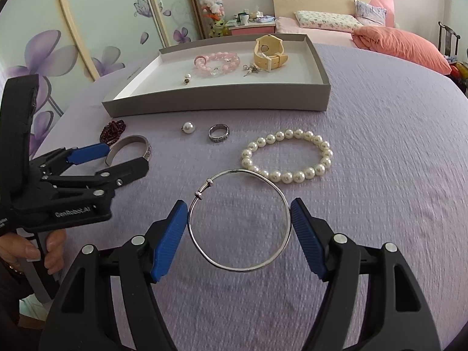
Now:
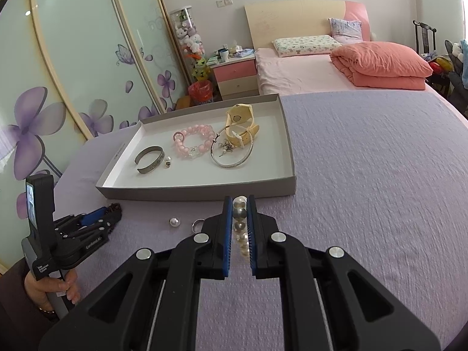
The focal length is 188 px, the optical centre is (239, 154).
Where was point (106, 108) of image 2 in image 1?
[118, 56]
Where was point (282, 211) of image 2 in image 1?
[313, 124]
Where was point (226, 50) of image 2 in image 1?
[247, 15]
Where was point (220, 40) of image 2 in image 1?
[241, 5]
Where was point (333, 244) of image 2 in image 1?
[370, 164]
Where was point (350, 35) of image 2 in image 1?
[373, 20]
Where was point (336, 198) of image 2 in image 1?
[367, 123]
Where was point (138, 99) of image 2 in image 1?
[152, 50]
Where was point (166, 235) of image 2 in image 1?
[177, 142]
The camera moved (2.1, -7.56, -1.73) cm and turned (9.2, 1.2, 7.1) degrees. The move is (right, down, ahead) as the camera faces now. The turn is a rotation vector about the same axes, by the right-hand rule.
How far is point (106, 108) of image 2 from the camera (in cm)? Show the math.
Match in image 1: (118, 56)
Lens distortion: too large to triangulate
Depth ≈ 93.0 cm
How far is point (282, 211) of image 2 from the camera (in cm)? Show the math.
Match in image 1: (313, 124)
Lens distortion: too large to triangulate
Depth ≈ 20.4 cm
